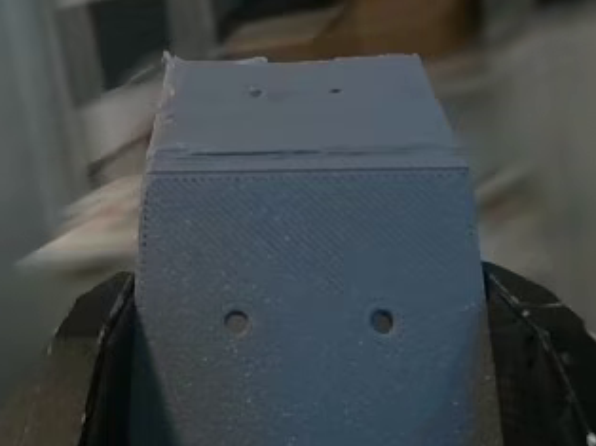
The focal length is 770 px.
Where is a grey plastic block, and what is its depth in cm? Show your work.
Location: (312, 359)
Edge pixels: (137, 284), (481, 284)
Size in the image = 481 - 137 = 344 px
Real size ≈ 4.3 cm
Depth = focal length × real size / size in the image = 770 × 4.3 / 344 = 9.6 cm
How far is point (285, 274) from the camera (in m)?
0.098
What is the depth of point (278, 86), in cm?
12.5
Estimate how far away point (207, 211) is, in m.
0.100
